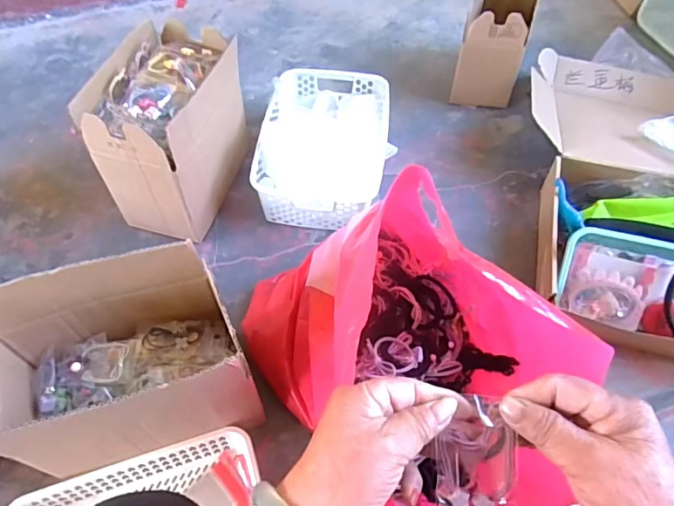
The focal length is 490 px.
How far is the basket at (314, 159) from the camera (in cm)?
82.4
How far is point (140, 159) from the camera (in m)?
0.680
